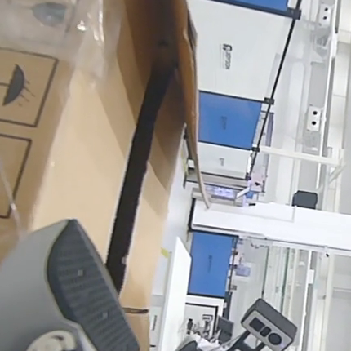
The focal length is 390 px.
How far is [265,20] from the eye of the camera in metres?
3.219

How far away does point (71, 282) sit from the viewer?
0.101 meters

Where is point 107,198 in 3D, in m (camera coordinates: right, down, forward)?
(-0.041, 0.014, 0.262)

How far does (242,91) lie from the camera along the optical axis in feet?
14.082

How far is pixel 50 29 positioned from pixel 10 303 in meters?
0.131

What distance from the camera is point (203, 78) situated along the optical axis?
4.237 m

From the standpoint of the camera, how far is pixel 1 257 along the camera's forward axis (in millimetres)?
164

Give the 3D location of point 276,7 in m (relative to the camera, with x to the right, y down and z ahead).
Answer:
(0.762, -1.299, 3.075)

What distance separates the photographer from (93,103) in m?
0.215

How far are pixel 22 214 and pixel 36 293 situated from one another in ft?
0.262

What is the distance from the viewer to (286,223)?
648.0 centimetres

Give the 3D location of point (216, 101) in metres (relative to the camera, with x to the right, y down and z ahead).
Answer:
(0.472, -0.844, 4.635)

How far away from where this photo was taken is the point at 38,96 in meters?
0.181

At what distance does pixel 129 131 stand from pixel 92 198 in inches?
2.90

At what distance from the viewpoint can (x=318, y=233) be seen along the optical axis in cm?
633.0
